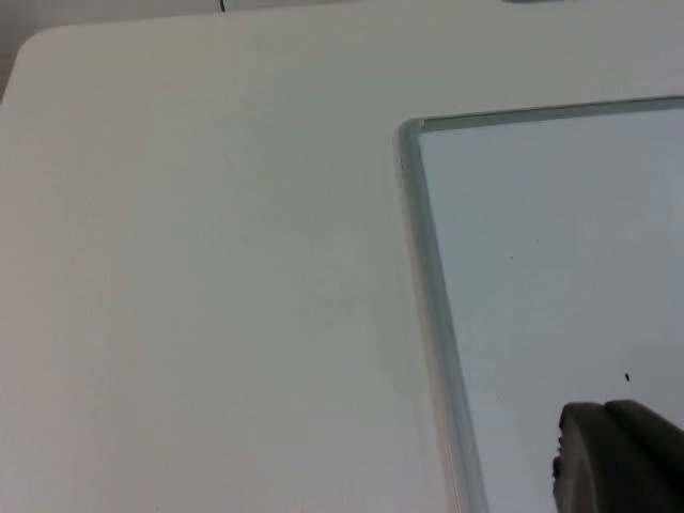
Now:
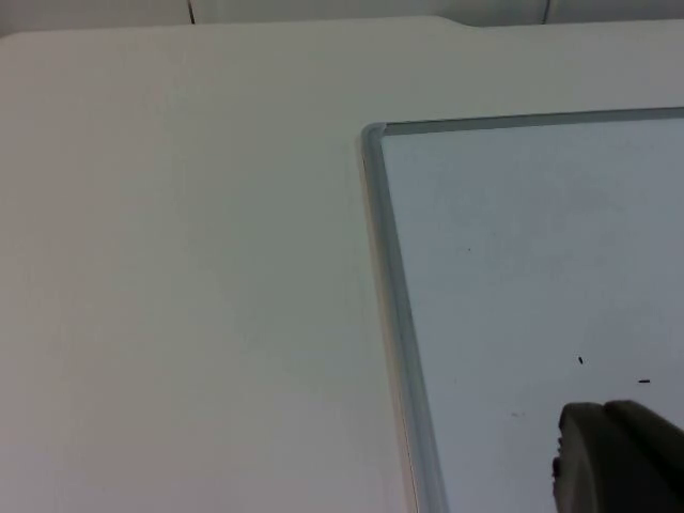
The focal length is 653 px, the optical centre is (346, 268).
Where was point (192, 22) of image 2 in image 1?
[222, 10]
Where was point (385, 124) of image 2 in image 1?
[422, 120]
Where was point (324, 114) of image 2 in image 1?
[359, 110]
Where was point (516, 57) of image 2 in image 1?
[560, 38]
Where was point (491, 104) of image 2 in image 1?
[533, 92]
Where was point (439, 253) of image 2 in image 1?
[480, 261]
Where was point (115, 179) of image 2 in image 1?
[153, 186]
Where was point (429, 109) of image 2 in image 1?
[468, 100]
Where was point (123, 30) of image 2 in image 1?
[153, 23]
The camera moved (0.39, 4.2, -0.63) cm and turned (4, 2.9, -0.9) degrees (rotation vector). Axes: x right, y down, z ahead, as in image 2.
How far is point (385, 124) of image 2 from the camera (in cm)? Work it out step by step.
Match in image 1: (422, 120)
Lens distortion: small
Corrected for the turn = (422, 120) rotated by (-4, -2.9, 0.9) degrees = (390, 169)
Parallax in y = 169 - 124 = 45 px
Pixels from centre = 169 - 268 = -99 px
Depth = (focal length · move down - pixels from centre · move ahead) / parallax = (653 · 4.2 - (-99) · (-0.63)) / 45 = (2742.6 - 62.37) / 45 = 2680.23 / 45 = 59.6 cm
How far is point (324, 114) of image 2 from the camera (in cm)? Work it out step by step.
Match in image 1: (359, 110)
Lens distortion: small
Corrected for the turn = (359, 110) rotated by (-4, -2.9, 0.9) degrees = (328, 157)
Parallax in y = 157 - 114 = 43 px
Pixels from centre = 157 - 268 = -111 px
Depth = (focal length · move down - pixels from centre · move ahead) / parallax = (653 · 4.2 - (-111) · (-0.63)) / 43 = (2742.6 - 69.93) / 43 = 2672.67 / 43 = 62.2 cm
